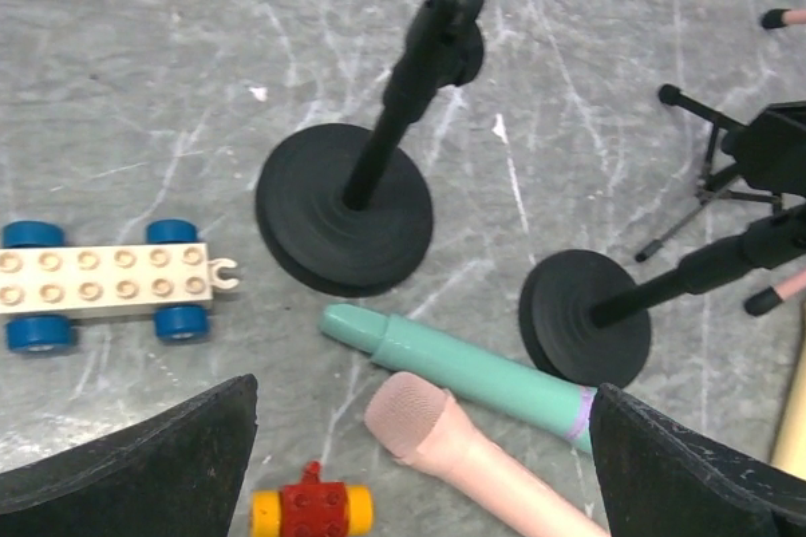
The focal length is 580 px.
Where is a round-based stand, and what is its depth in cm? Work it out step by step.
Location: (348, 251)
Edge pixels: (266, 164), (422, 259)
Size in pixels = √((422 − 266)² + (259 − 164)²) = 183 px
Physical size ≈ 11.2 cm
Distance from the camera = focal length × physical size / size in pixels = 580 × 11.2 / 183 = 35.5 cm
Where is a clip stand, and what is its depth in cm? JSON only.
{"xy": [344, 208], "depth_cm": 35.4}
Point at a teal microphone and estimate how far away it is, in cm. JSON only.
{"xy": [405, 344], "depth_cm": 33.9}
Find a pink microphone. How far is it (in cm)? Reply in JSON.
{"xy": [419, 425], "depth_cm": 31.3}
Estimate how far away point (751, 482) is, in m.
0.08
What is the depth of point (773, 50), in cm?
62.3
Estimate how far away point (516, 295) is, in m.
0.41
